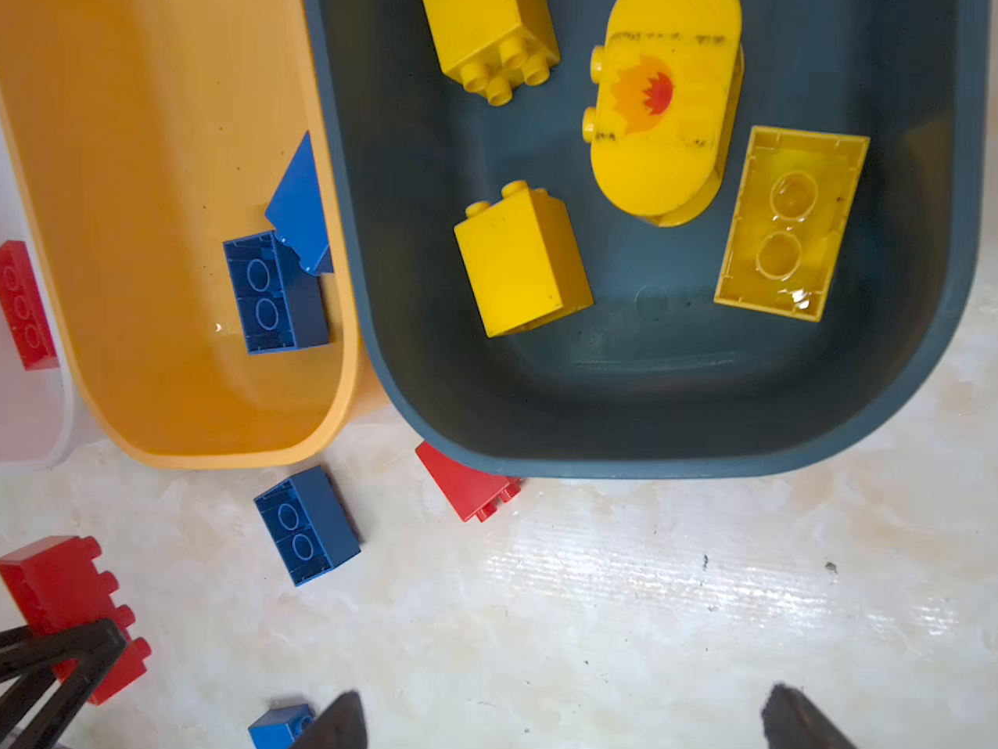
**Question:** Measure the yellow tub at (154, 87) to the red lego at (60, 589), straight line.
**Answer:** ~22.1cm

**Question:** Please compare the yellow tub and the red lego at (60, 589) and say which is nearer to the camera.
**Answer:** The red lego

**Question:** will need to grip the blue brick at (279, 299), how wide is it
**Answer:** ~3.9cm

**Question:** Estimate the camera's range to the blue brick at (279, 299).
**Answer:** ~24.1cm

